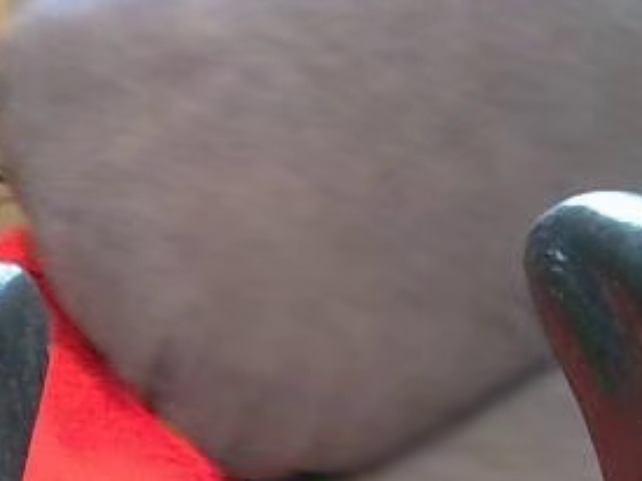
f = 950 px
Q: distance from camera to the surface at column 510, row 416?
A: around 14.4 inches
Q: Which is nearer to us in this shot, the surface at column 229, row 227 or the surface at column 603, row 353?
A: the surface at column 603, row 353
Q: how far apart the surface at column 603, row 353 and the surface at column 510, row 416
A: around 11.2 inches
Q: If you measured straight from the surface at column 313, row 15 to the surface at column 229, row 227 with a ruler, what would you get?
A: around 4.0 inches
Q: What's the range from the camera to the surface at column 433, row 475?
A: around 13.7 inches
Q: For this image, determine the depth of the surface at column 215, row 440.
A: around 13.3 inches
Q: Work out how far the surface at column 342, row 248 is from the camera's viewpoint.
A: around 13.5 inches
